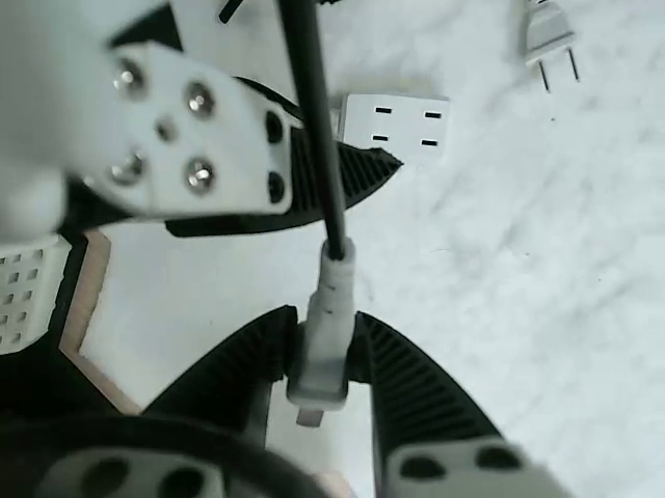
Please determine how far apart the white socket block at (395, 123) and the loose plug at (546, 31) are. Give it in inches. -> Roughly 2.9 in.
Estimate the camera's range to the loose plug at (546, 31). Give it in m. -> I'd estimate 0.202 m.
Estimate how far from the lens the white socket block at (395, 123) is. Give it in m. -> Close to 0.214 m.
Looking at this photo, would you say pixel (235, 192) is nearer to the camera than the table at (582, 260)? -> Yes.
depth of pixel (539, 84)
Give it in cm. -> It's 21.2 cm away.
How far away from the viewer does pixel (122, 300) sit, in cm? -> 24.0 cm or so.
